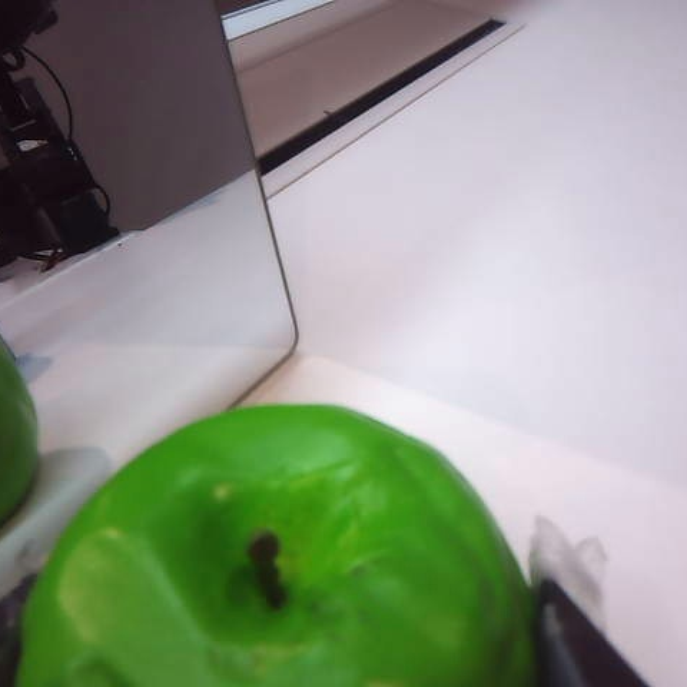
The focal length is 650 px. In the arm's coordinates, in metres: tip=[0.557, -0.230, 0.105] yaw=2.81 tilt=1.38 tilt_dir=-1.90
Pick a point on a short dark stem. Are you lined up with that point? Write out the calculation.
Short dark stem: pixel (264, 548)
Where the gripper would land, going straight down: (283, 605)
Gap right in the image: about -0.002 m
Gap up in the image: about 0.003 m
Image right, in the arm's axes = (cos(yaw), sin(yaw)) = (cos(2.81), sin(2.81)) = (-0.946, 0.326)
Image up, in the arm's axes = (-sin(yaw), cos(yaw)) = (-0.326, -0.946)
Move = gap right * image right + gap up * image up = -0.002 * (-0.946, 0.326) + 0.003 * (-0.326, -0.946) = (0.001, -0.003) m
Target = tip + move = (0.557, -0.230) + (0.001, -0.003) = (0.558, -0.233) m
Distance to move = sqrt(0.001^2 + (-0.003)^2) = 0.003 m
Lined up (within 0.02 m)? 0.003 < 0.02, so yes
